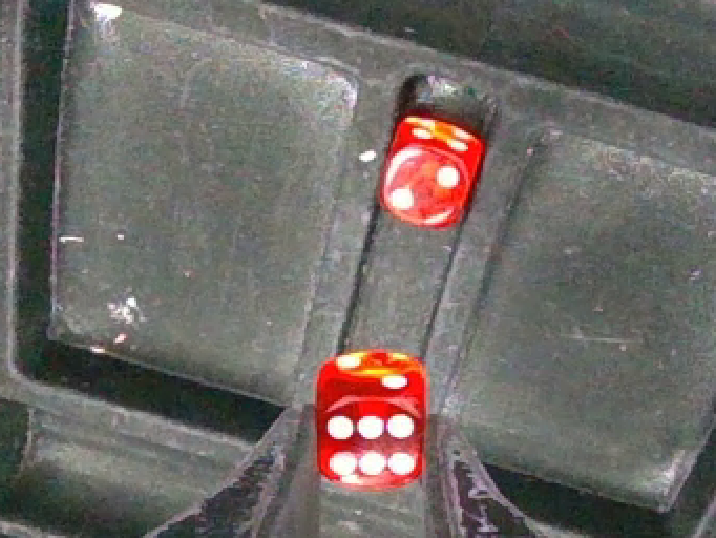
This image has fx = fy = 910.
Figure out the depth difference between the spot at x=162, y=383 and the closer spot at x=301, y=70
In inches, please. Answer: Roughly 1.5 inches farther from the camera.
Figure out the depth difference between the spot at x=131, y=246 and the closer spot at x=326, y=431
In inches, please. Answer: Roughly 3.4 inches farther from the camera.
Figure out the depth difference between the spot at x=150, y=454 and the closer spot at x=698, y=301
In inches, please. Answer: Roughly 1.6 inches farther from the camera.
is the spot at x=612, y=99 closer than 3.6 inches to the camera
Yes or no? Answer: No
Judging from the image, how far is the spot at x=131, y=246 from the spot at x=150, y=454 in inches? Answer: I'd say 2.3 inches.
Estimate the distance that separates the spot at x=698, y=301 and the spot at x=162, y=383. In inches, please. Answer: Best guess: 5.2 inches.
